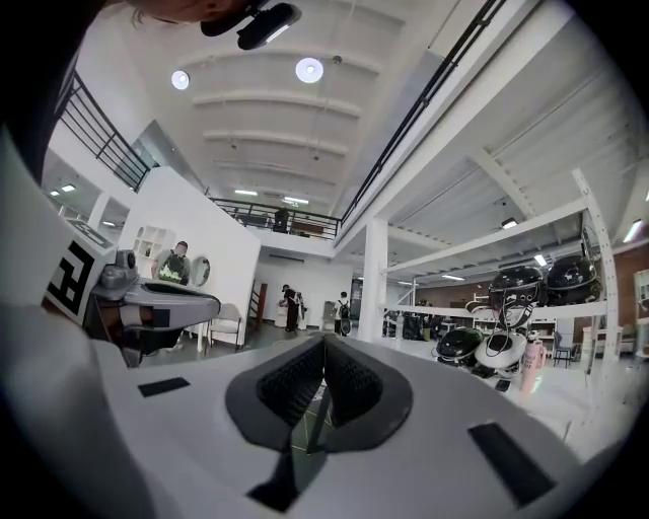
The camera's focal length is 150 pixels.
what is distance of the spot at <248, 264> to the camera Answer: 2.58 m
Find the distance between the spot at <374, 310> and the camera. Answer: 1.78 m
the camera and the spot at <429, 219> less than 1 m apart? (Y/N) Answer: N
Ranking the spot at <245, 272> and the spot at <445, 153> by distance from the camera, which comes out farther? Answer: The spot at <245, 272>
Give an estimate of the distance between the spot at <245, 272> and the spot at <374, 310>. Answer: 2.21 m
